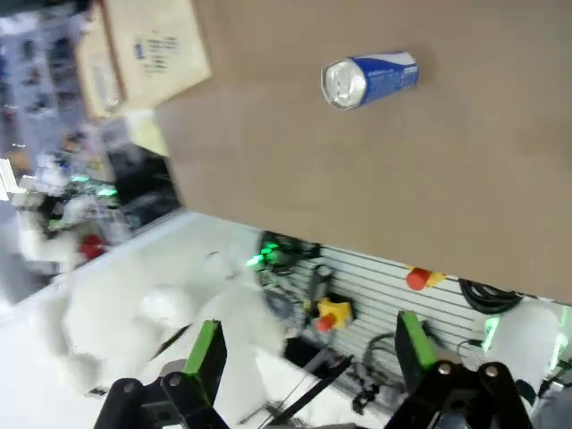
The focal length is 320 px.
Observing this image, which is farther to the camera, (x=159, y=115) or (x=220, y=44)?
(x=159, y=115)

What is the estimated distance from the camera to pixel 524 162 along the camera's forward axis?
0.941ft

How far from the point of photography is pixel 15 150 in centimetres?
351.1

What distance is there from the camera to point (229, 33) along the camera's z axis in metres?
0.518

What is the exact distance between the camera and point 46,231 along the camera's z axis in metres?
0.713

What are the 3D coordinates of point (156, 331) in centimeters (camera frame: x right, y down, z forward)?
(-34.6, 28.4, 76.0)

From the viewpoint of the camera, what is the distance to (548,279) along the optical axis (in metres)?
0.312

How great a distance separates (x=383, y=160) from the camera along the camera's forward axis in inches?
16.73

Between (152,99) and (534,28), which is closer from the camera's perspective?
(534,28)

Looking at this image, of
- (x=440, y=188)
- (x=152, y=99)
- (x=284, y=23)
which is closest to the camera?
(x=440, y=188)

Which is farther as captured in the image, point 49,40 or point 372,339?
point 49,40

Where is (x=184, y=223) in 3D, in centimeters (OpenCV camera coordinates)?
(-61.2, 1.3, 180.9)

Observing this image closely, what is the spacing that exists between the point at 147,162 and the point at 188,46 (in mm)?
2325

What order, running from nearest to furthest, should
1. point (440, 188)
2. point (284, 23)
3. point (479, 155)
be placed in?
point (479, 155) → point (440, 188) → point (284, 23)

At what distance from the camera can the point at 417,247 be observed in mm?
448

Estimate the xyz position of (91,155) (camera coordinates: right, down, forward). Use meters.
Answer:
(-1.708, -0.572, 2.387)

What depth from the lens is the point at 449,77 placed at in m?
0.308

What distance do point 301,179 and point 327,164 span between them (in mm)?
70

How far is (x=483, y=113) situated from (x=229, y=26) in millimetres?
454

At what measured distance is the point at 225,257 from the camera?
2.939 ft

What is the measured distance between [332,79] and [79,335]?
177.2 centimetres

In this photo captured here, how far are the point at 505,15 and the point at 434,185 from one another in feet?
0.753

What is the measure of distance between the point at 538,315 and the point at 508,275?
0.554 ft
